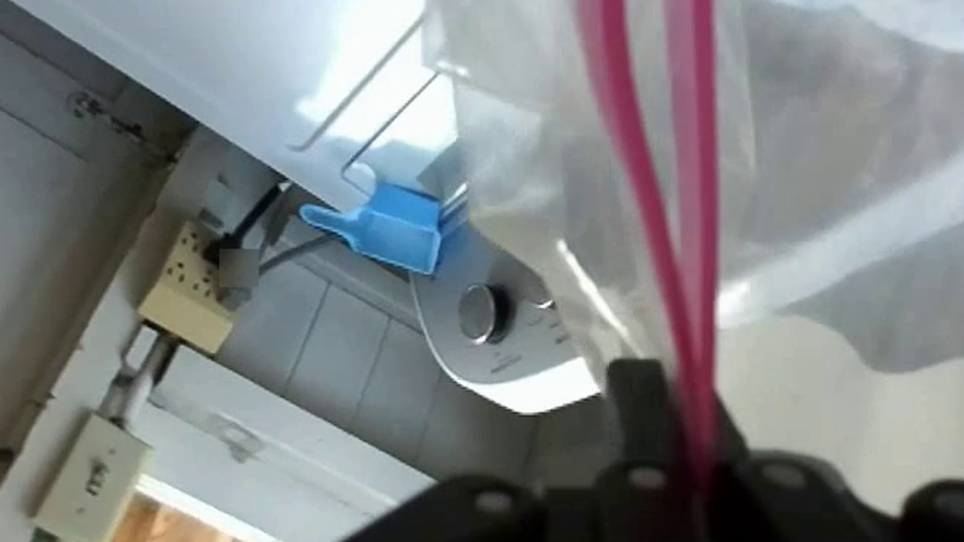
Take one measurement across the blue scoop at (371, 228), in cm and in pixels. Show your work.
Real size: about 6.8 cm
Endpoints: (362, 255), (387, 182)
Size in pixels = sqrt((387 - 362)^2 + (255 - 182)^2) = 77 px
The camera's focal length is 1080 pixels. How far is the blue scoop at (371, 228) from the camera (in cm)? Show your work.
Depth = focal length * real size / size in pixels = 1080 * 6.8 / 77 = 95.4 cm
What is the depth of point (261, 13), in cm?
84.1
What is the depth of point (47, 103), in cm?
110.4
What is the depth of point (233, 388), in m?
1.043
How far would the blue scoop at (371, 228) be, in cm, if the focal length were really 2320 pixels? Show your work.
Depth = focal length * real size / size in pixels = 2320 * 6.8 / 77 = 204.9 cm
